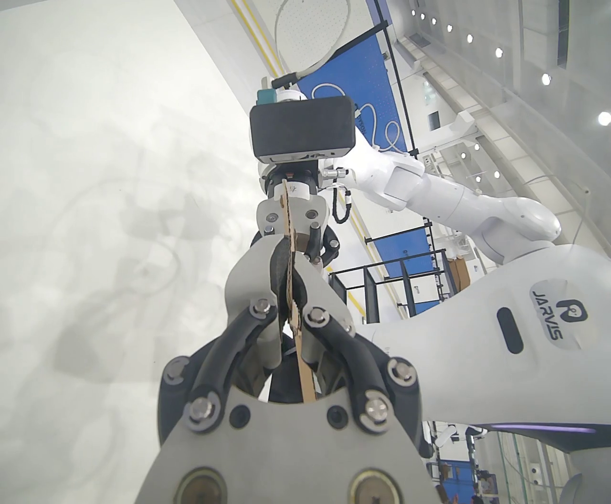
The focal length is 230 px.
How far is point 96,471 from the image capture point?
0.186 m

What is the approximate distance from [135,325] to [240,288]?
9.13 inches

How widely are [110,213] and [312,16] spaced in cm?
287.0

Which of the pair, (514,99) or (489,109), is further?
(489,109)

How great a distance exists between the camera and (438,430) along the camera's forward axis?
402.7 centimetres

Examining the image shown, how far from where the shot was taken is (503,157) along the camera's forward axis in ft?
13.025

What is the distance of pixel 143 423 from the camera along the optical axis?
9.28 inches

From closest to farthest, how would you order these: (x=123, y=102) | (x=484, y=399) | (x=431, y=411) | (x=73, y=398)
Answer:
(x=73, y=398), (x=123, y=102), (x=484, y=399), (x=431, y=411)

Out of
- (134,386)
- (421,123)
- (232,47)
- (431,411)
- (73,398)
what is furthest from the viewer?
(421,123)

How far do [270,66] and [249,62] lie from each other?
499 mm

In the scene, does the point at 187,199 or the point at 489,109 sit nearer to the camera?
the point at 187,199

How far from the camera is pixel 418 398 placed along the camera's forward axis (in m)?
0.064

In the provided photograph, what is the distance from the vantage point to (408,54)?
194.85 inches

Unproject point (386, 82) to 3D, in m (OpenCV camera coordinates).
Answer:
(1.013, -1.846, 2.341)

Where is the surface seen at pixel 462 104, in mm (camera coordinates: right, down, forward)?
(3558, -3150, 4481)

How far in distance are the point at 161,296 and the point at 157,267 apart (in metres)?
0.038

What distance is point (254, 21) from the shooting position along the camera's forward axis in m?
2.153

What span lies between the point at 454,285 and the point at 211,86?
195.2cm

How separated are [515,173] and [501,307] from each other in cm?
530.1

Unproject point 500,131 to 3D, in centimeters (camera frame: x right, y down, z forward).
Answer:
(400.2, -239.1, 407.9)

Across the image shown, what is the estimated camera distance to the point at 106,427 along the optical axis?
206 millimetres

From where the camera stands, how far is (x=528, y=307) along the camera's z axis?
303mm

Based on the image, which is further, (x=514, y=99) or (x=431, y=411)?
(x=514, y=99)
